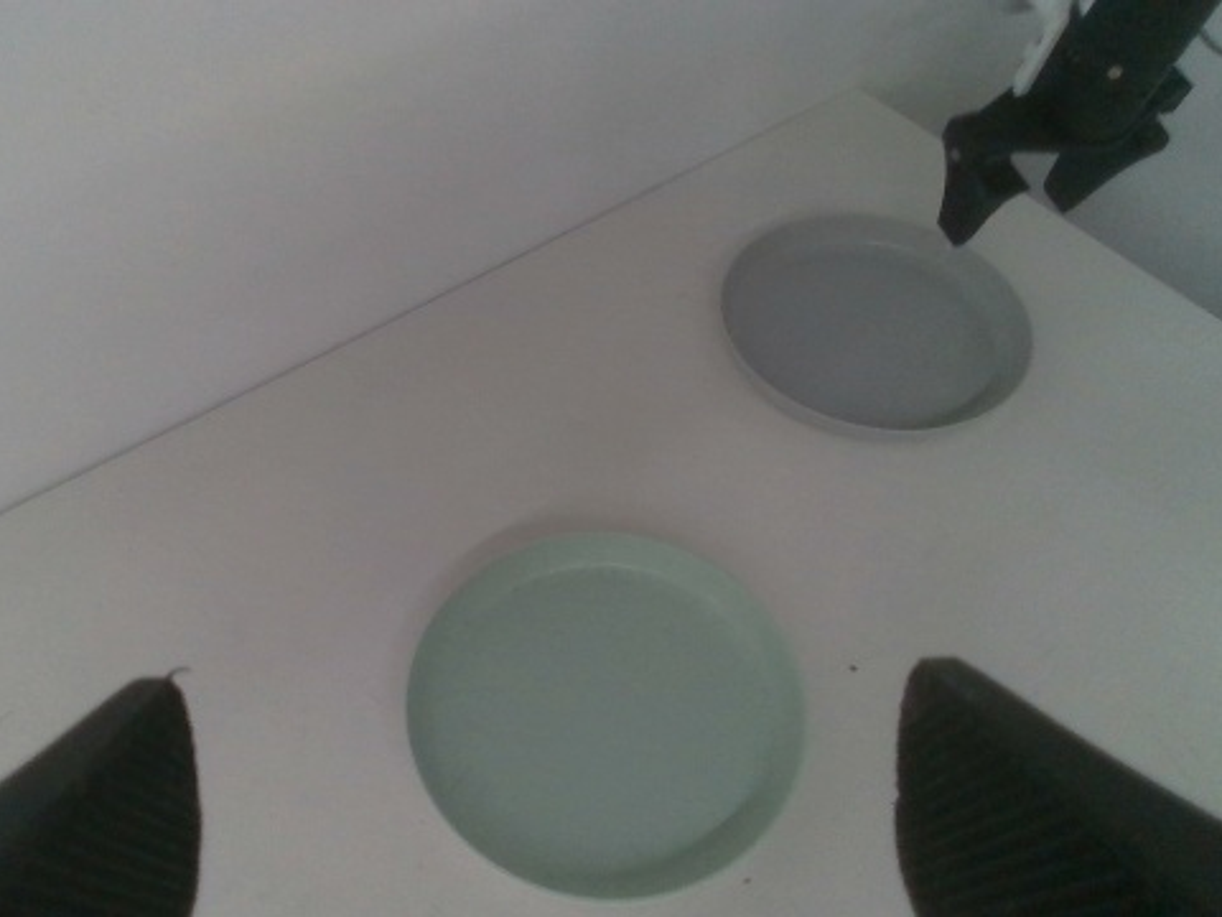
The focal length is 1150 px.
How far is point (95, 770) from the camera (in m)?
0.095
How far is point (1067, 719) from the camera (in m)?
0.564
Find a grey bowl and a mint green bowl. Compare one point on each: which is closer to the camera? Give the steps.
Grey bowl: at (879, 324), depth ≈ 73.2 cm
Mint green bowl: at (604, 706), depth ≈ 56.6 cm
Depths: 56.6 < 73.2
Closer to the camera: mint green bowl
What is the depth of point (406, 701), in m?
0.556
